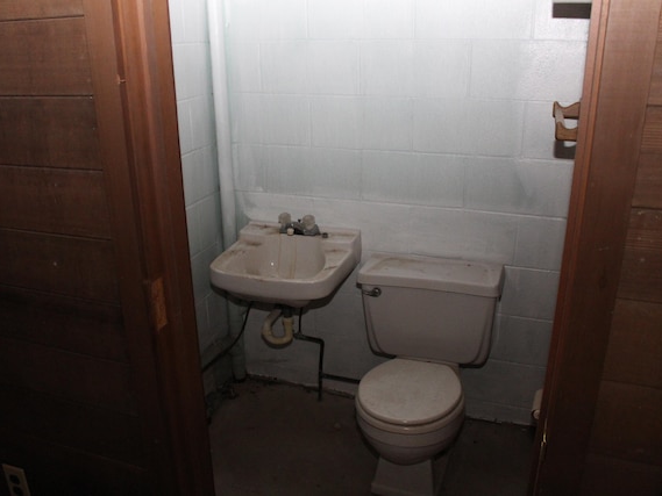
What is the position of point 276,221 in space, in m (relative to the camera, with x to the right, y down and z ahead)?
(-0.23, -0.11, 2.51)

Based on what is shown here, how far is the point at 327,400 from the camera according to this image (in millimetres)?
2733

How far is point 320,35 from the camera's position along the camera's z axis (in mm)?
2213

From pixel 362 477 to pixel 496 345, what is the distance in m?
0.75

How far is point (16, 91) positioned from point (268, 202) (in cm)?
138

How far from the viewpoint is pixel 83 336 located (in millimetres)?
1348

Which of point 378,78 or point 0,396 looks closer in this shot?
point 0,396

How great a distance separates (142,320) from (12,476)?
2.50ft

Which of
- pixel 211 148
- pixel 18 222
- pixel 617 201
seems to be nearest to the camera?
pixel 617 201

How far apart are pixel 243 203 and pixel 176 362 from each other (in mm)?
1309

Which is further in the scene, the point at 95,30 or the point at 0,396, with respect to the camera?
the point at 0,396

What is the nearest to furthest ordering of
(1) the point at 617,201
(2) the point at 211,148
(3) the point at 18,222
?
1. (1) the point at 617,201
2. (3) the point at 18,222
3. (2) the point at 211,148

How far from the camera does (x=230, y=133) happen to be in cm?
244

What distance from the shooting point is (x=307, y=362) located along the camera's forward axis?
276 centimetres

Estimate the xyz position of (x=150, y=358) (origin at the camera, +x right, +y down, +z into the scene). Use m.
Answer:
(-0.40, 0.24, 1.29)

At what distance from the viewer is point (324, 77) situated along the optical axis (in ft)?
7.42

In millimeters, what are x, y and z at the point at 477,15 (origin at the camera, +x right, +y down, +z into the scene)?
(498, -791, 2024)

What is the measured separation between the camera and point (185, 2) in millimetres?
2131

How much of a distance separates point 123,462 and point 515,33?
178 cm

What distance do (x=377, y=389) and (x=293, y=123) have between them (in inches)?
42.6

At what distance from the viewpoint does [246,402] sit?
2729mm

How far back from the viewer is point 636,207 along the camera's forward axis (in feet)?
3.00
